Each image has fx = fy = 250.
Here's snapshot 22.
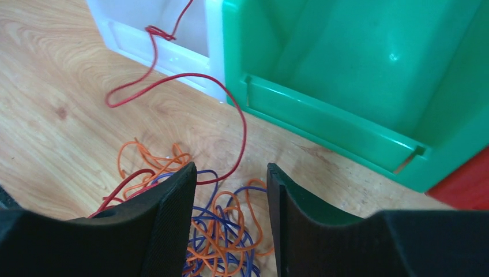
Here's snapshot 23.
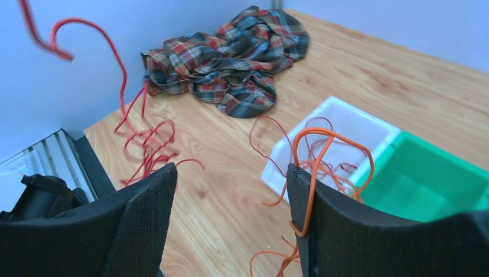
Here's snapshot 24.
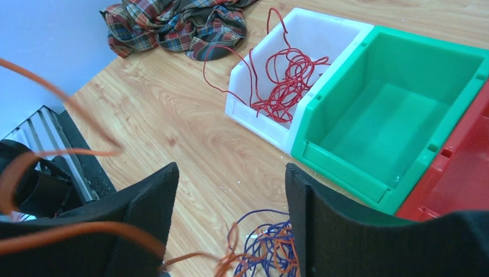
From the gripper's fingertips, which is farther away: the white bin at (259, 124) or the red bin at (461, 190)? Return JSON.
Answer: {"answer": "red bin"}
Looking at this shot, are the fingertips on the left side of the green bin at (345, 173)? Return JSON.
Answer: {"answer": true}
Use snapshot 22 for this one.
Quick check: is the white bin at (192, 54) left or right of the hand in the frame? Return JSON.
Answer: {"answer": "left"}
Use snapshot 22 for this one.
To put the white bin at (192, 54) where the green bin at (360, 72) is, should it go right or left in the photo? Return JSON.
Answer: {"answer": "right"}
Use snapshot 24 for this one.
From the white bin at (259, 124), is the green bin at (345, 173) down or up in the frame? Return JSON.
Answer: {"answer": "down"}
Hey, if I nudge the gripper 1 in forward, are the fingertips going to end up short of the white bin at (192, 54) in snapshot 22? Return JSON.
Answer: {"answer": true}
